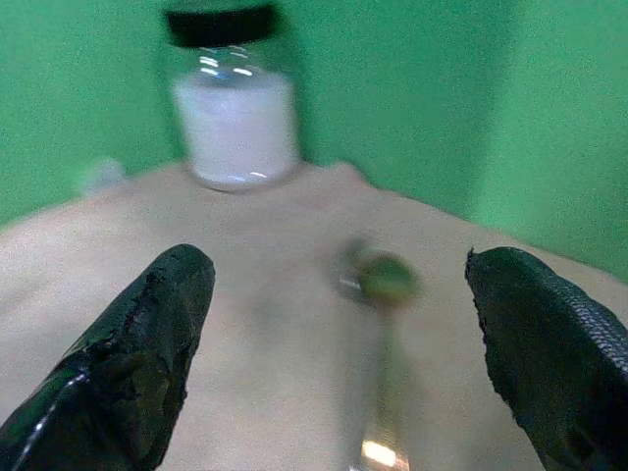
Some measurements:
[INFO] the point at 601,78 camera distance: 220 millimeters
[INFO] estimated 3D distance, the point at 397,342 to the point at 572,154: 161 millimeters
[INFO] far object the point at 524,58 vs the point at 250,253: the point at 250,253
